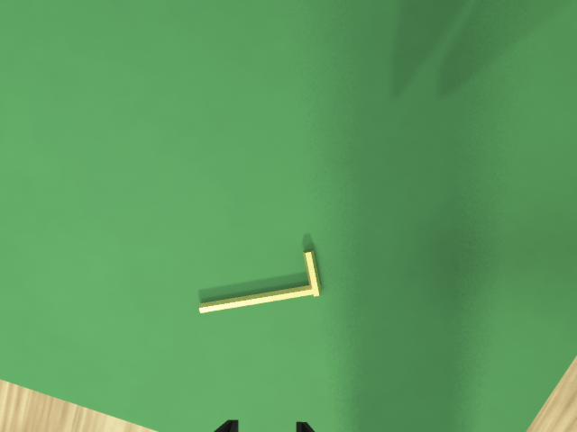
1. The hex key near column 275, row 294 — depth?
26.4 cm.
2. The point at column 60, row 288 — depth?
27.2 cm.
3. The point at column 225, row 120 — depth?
24.1 cm.
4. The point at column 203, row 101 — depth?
23.9 cm.
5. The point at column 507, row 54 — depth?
22.8 cm.
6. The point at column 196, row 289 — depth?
27.0 cm.
